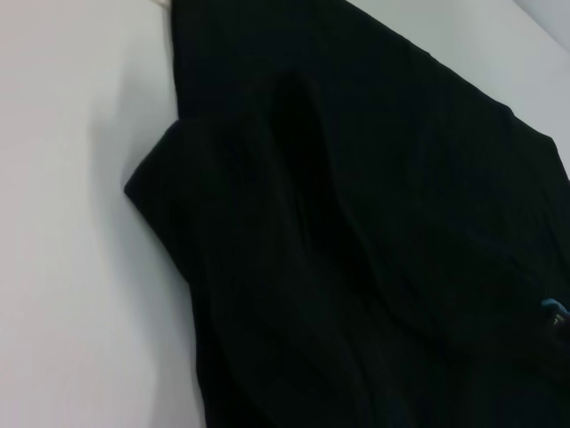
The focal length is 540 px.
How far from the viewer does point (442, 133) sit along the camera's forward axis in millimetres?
451

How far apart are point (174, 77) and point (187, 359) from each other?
14.8 cm

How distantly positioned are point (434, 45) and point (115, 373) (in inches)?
19.36

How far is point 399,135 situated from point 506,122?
22.3 cm

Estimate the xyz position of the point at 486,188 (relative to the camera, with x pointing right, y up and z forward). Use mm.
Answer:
(175, 24, 460)

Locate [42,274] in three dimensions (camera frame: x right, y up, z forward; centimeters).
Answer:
(-7.9, -1.9, 18.2)

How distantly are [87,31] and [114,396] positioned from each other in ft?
0.55

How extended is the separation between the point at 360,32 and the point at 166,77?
230 millimetres

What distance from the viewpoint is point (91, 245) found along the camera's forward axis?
199 mm

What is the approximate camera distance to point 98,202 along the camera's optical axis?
0.690 ft

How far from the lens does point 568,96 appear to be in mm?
835

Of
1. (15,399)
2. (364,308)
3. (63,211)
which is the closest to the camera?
(15,399)

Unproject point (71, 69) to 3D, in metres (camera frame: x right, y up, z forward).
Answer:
(-0.089, 0.064, 0.236)

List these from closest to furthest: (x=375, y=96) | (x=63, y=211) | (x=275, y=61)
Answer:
(x=63, y=211) → (x=275, y=61) → (x=375, y=96)

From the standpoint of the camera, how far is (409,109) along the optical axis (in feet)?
1.43

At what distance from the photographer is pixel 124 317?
0.633 feet

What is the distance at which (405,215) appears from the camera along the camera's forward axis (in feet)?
1.14

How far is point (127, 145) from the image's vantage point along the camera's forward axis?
234 mm

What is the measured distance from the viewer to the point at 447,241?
0.36 meters

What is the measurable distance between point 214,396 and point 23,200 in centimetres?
9.8

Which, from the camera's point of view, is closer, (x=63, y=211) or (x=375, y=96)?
(x=63, y=211)

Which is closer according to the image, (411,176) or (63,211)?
(63,211)

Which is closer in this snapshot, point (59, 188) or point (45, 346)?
point (45, 346)
